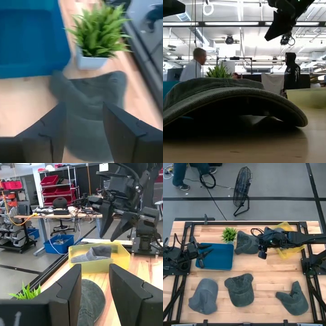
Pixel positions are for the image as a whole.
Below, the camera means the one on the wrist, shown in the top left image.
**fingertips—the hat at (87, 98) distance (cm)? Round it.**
18

